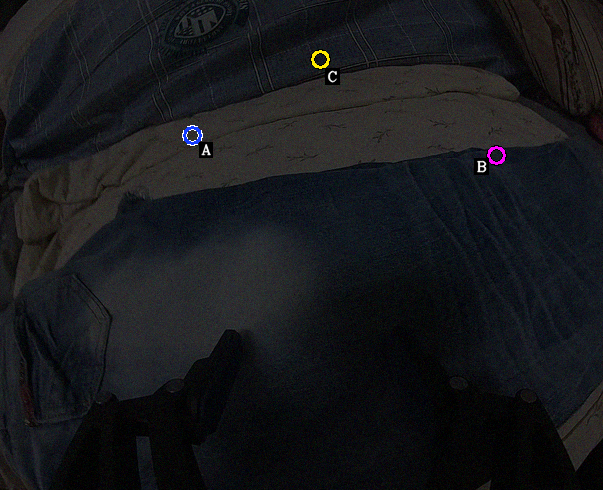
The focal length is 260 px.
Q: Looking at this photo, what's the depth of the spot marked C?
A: 12.4 inches
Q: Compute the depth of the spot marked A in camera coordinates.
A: 11.9 inches
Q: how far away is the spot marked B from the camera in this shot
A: 5.8 inches
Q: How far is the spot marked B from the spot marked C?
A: 11.4 inches
